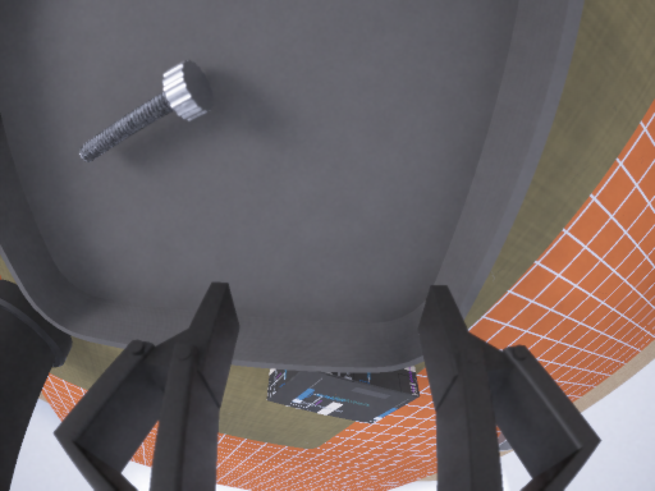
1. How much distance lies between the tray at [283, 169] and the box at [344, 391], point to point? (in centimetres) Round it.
approximately 14 cm
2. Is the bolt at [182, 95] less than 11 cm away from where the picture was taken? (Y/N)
Y
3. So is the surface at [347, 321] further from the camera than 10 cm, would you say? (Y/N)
Y
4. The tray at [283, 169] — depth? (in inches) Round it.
approximately 5 in
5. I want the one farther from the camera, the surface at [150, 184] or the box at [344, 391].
the box at [344, 391]
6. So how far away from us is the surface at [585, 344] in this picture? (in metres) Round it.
approximately 0.22 m
